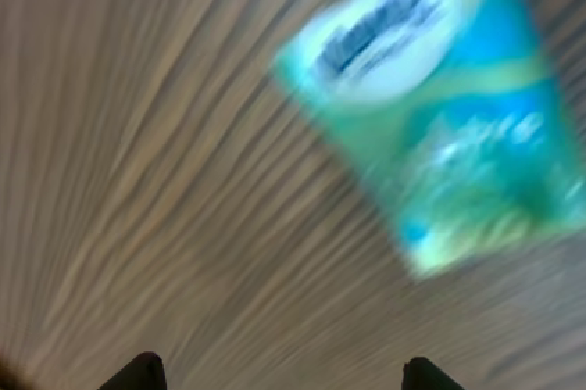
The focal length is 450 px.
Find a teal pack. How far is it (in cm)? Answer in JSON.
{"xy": [414, 70], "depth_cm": 9.5}
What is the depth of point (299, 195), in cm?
16.2
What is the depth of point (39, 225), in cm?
23.0
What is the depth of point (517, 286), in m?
0.151
